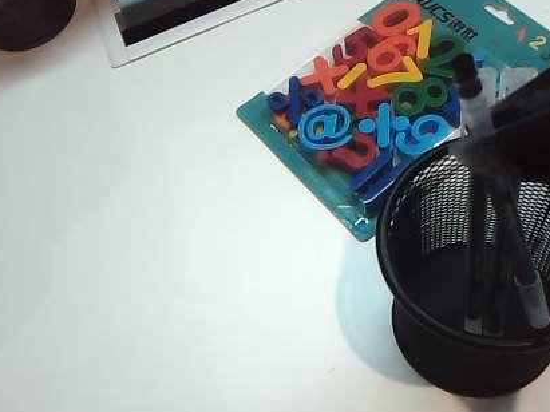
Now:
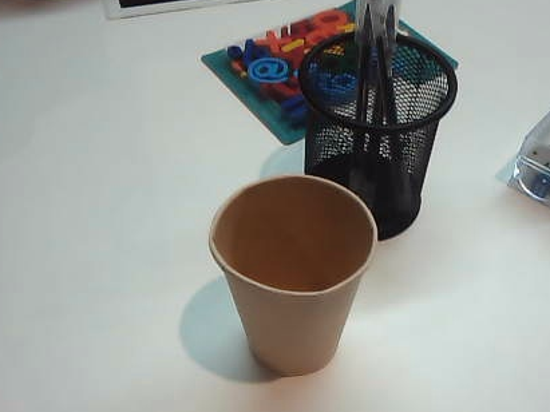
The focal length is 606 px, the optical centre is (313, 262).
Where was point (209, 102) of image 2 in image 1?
[255, 184]
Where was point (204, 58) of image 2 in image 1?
[238, 110]
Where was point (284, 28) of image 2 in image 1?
[337, 49]
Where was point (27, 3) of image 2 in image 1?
[15, 58]
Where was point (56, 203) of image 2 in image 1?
[95, 379]
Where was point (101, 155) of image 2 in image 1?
[136, 294]
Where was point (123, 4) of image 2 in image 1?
[128, 38]
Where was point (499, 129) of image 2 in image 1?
out of view
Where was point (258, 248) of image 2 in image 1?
out of view
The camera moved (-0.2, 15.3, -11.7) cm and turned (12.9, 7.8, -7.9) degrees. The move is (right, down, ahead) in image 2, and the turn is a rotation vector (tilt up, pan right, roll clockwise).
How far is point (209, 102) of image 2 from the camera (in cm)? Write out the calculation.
Same point in image 1: (255, 184)
Lens distortion: small
Corrected for the turn = (255, 184) rotated by (-12.9, -7.8, 7.9) degrees = (173, 307)
Shift in y = 307 − 102 = 205 px
Pixels from centre = 307 − 262 = 45 px
Depth = (focal length × move down − pixels from centre × move ahead) / shift = (606 × 15.3 − 45 × (-11.7)) / 205 = (9271.8 − (-526.5)) / 205 = 9798.3 / 205 = 47.8 cm
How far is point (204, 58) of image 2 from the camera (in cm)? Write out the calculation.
Same point in image 1: (238, 110)
Lens distortion: small
Corrected for the turn = (238, 110) rotated by (-12.9, -7.8, 7.9) degrees = (168, 233)
Shift in y = 233 − 58 = 175 px
Pixels from centre = 233 − 262 = -29 px
Depth = (focal length × move down − pixels from centre × move ahead) / shift = (606 × 15.3 − (-29) × (-11.7)) / 175 = (9271.8 − 339.3) / 175 = 8932.5 / 175 = 51.0 cm
